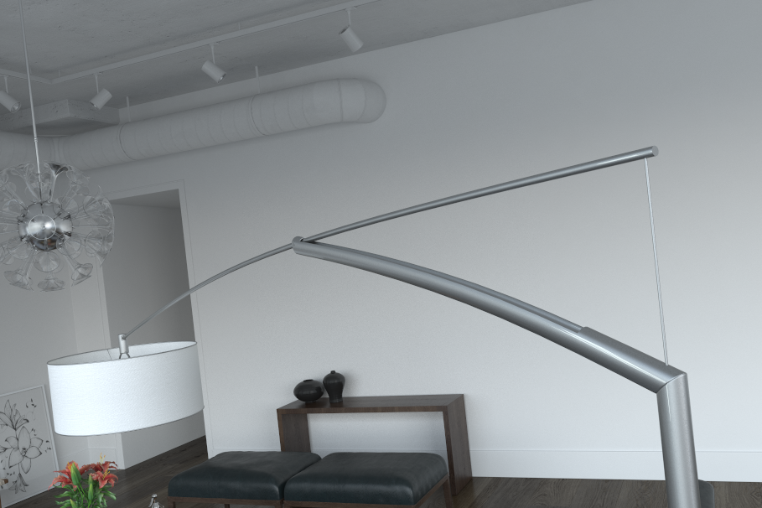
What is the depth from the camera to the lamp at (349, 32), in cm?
436.0
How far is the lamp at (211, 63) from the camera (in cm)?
475.1
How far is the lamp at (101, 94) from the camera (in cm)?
514.0
